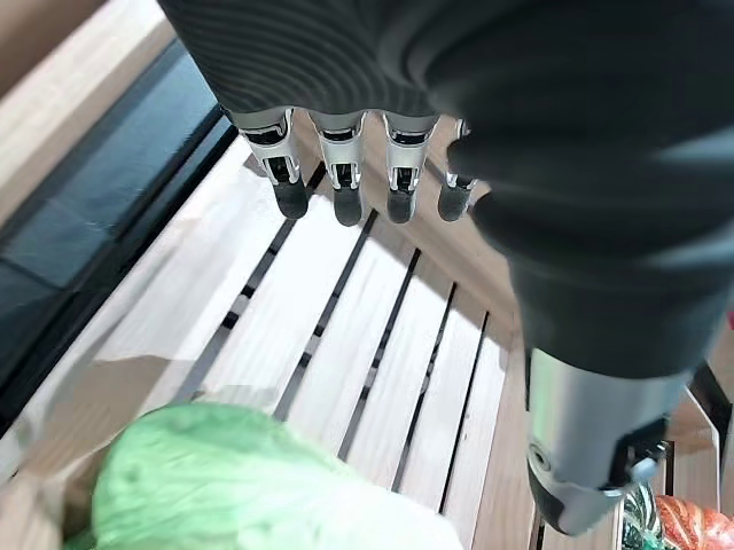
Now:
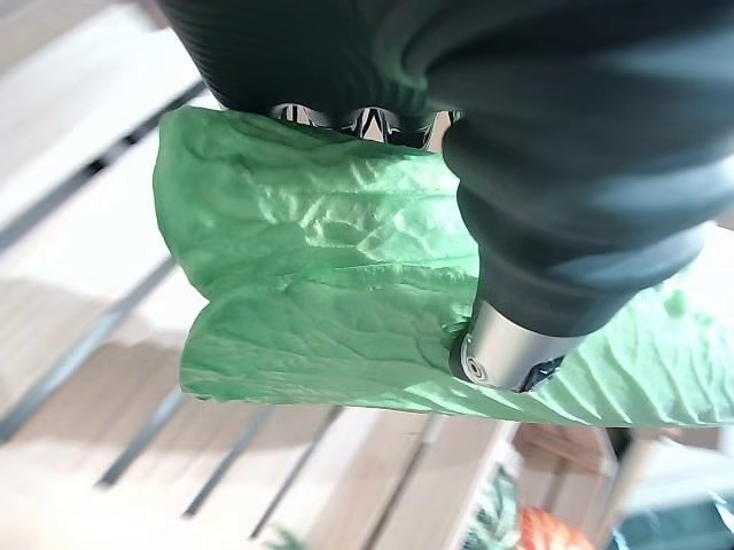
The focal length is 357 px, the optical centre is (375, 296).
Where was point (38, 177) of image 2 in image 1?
[221, 300]
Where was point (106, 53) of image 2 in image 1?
[246, 196]
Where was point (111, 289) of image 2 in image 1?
[280, 374]
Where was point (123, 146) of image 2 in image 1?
[269, 260]
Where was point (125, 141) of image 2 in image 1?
[269, 256]
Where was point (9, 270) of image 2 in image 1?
[215, 378]
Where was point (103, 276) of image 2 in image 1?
[274, 365]
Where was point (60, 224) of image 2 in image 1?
[240, 332]
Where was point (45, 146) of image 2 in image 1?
[222, 275]
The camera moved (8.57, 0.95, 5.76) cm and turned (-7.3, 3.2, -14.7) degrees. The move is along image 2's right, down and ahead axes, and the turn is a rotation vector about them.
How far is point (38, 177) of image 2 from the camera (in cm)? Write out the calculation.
In image 1: (221, 300)
Lens distortion: small
Corrected for the turn = (221, 300) rotated by (7.3, -3.2, 14.7) degrees = (205, 211)
Parallax in x = 205 − 38 = 167 px
Pixels from centre = 205 − 375 = -170 px
Depth = (focal length × move right − pixels from centre × move ahead) / parallax = (357 × 8.57 − (-170) × 5.76) / 167 = (3059.49 − (-979.2)) / 167 = 4038.69 / 167 = 24.2 cm
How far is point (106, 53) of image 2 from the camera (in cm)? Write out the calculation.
In image 1: (246, 196)
Lens distortion: small
Corrected for the turn = (246, 196) rotated by (7.3, -3.2, 14.7) degrees = (254, 108)
Parallax in x = 254 − 106 = 148 px
Pixels from centre = 254 − 375 = -121 px
Depth = (focal length × move right − pixels from centre × move ahead) / parallax = (357 × 8.57 − (-121) × 5.76) / 148 = (3059.49 − (-696.96)) / 148 = 3756.45 / 148 = 25.4 cm
